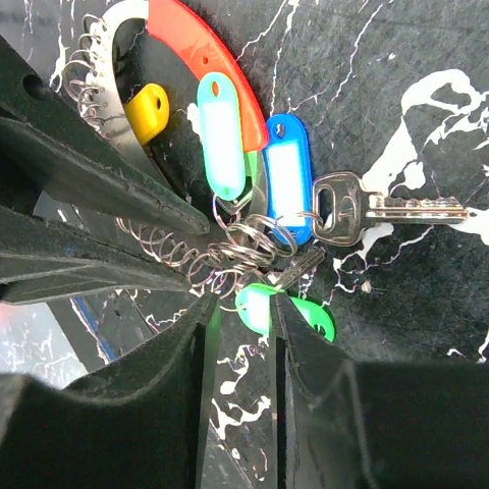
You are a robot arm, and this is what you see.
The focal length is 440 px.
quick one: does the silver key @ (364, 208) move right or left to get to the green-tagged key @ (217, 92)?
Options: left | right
left

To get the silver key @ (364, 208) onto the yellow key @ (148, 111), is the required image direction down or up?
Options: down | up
up

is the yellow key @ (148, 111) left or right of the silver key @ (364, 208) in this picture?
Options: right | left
left

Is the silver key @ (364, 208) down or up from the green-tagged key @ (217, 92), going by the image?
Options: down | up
down

